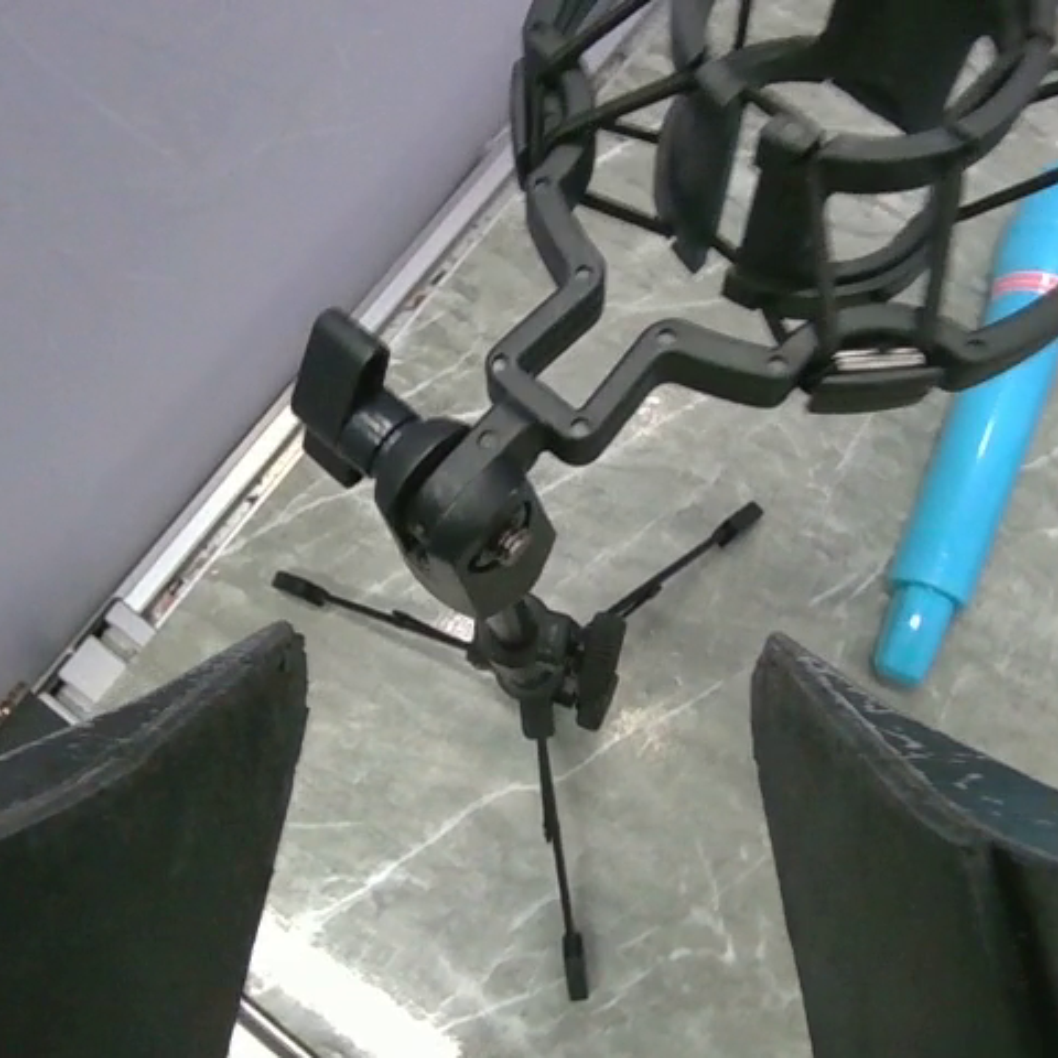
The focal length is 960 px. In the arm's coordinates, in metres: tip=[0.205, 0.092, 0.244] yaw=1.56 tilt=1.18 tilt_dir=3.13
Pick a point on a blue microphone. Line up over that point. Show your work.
Blue microphone: at (968, 486)
Where the gripper would land: (541, 741)
Error right in the image: about 0.165 m
Error up in the image: about 0.102 m
Image right, in the arm's axes = (cos(yaw), sin(yaw)) = (cos(1.56), sin(1.56)) = (0.011, 1.000)
Image up, in the arm's axes = (-sin(yaw), cos(yaw)) = (-1.000, 0.011)
Move = error right * image right + error up * image up = 0.165 * (0.011, 1.000) + 0.102 * (-1.000, 0.011) = (-0.100, 0.166) m
Target = tip + move = (0.205, 0.092) + (-0.100, 0.166) = (0.105, 0.258) m
Distance to move = sqrt((-0.100)^2 + 0.166^2) = 0.194 m
Lined up before the move (within 0.02 m)? 0.194 >= 0.02, so no
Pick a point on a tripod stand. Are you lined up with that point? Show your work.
Tripod stand: at (477, 499)
Where the gripper would land: (541, 741)
Error right in the image: about -0.006 m
Error up in the image: about 0.012 m
Image right, in the arm's axes = (cos(yaw), sin(yaw)) = (cos(1.56), sin(1.56)) = (0.011, 1.000)
Image up, in the arm's axes = (-sin(yaw), cos(yaw)) = (-1.000, 0.011)
Move = error right * image right + error up * image up = -0.006 * (0.011, 1.000) + 0.012 * (-1.000, 0.011) = (-0.012, -0.006) m
Target = tip + move = (0.205, 0.092) + (-0.012, -0.006) = (0.193, 0.086) m
Distance to move = sqrt((-0.012)^2 + (-0.006)^2) = 0.013 m
Lined up (within 0.02 m)? 0.013 < 0.02, so yes
